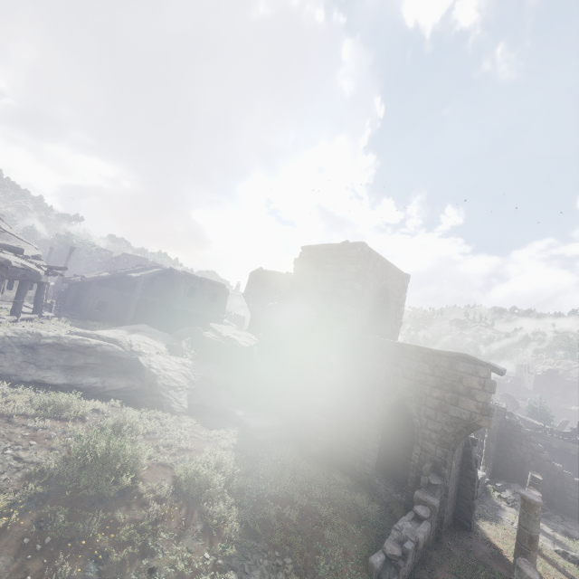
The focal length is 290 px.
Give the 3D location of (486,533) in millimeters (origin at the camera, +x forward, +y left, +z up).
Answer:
(13250, -9006, -11159)

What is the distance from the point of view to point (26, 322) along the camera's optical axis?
51.0 ft

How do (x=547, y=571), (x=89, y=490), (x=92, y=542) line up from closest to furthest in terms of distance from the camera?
(x=92, y=542) → (x=89, y=490) → (x=547, y=571)

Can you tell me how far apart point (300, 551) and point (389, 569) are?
2.46 metres

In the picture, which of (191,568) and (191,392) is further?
(191,392)

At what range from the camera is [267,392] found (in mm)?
17000

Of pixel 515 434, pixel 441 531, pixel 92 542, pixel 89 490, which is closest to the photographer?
pixel 92 542

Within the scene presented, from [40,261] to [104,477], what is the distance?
19916mm

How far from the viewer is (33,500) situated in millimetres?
6195

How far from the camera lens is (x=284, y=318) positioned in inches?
669

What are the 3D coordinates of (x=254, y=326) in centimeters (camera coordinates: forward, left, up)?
(3491, 420, -442)

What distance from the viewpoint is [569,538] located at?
1536cm

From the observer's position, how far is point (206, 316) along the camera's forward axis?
26.3m

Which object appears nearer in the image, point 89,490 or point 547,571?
point 89,490

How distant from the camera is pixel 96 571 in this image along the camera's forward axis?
5.43 metres

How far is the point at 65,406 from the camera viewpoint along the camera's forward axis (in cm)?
992

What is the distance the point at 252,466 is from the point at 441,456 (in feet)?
23.2

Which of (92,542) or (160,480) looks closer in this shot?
(92,542)

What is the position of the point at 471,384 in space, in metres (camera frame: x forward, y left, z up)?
(10.84, -6.82, -3.57)

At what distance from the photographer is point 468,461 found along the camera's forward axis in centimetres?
1289

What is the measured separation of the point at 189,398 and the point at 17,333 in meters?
7.70

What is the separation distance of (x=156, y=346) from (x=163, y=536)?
11958 millimetres

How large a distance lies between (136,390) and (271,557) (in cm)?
907
